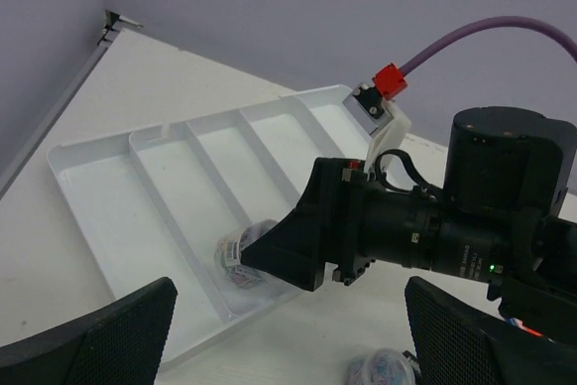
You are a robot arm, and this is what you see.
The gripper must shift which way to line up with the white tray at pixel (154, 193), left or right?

left

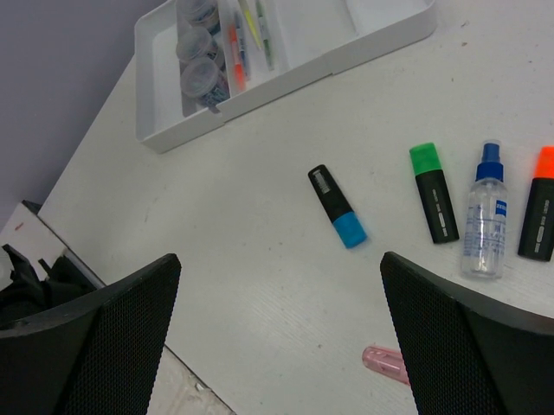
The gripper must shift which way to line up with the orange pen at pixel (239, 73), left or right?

left

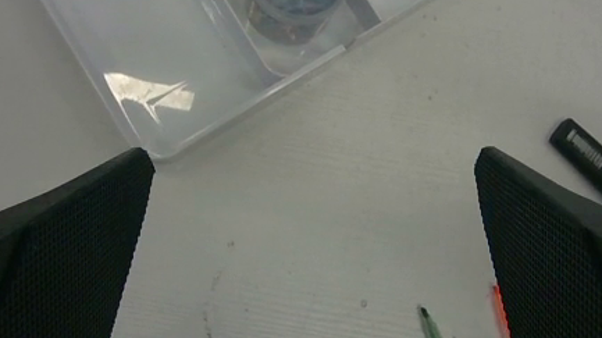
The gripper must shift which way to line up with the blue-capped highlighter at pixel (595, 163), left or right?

right

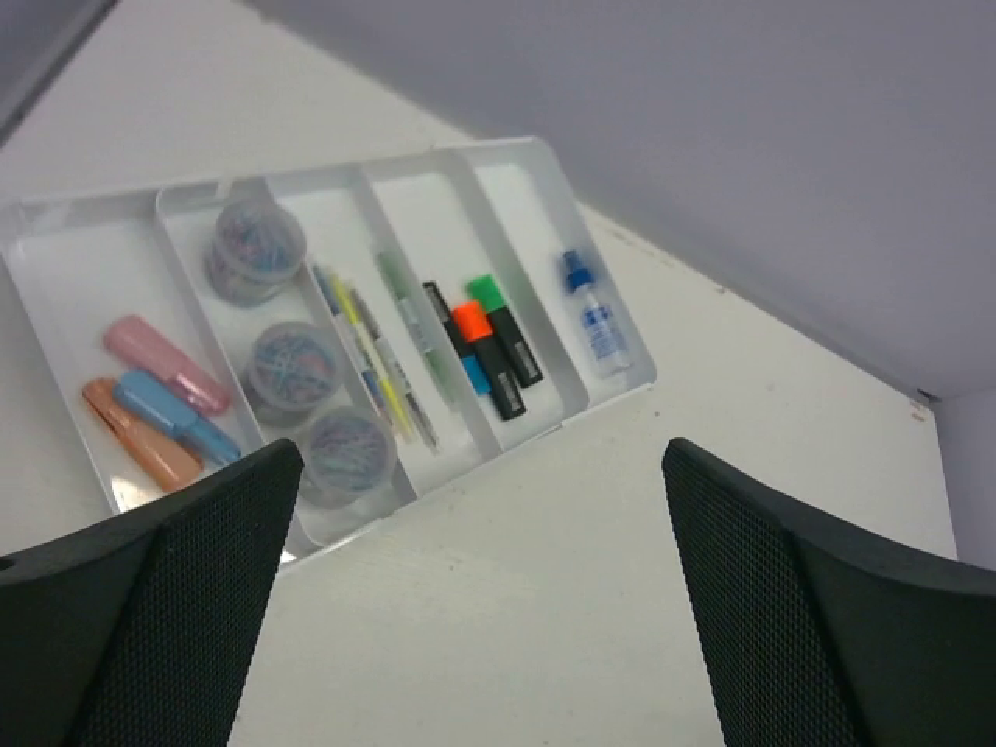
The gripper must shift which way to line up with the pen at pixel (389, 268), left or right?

left

